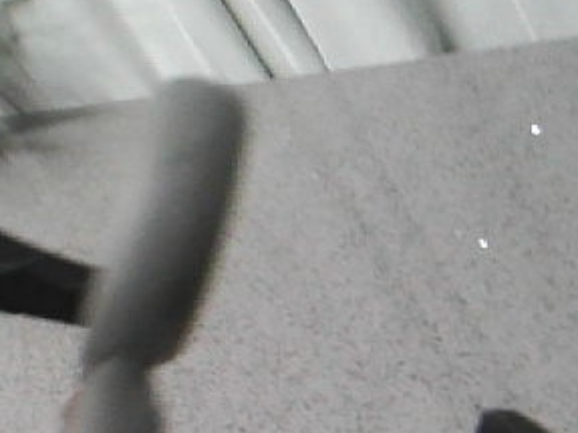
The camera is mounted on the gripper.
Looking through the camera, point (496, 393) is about 49.3 cm away.
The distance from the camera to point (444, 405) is 50.3 cm.
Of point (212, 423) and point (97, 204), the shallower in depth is point (212, 423).
